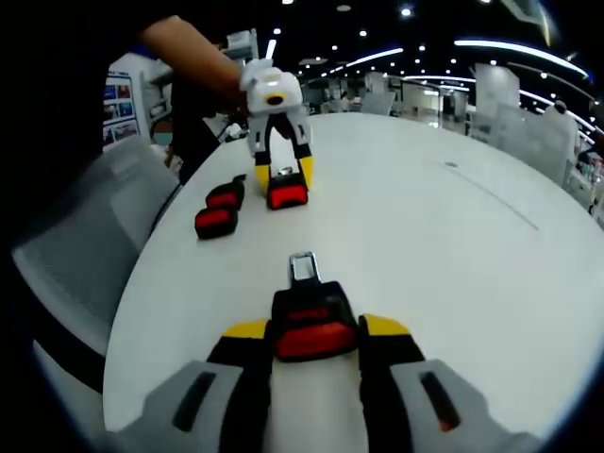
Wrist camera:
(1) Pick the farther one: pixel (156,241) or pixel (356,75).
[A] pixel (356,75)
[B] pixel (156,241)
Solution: A
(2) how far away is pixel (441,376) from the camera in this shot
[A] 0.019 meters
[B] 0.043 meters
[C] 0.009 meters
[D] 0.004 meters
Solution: B
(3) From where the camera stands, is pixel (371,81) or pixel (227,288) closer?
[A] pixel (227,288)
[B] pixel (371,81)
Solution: A
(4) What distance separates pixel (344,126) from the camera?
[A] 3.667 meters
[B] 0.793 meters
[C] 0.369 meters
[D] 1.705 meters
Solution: B
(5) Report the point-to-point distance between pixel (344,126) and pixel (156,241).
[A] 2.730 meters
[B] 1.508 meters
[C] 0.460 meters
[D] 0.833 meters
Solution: D
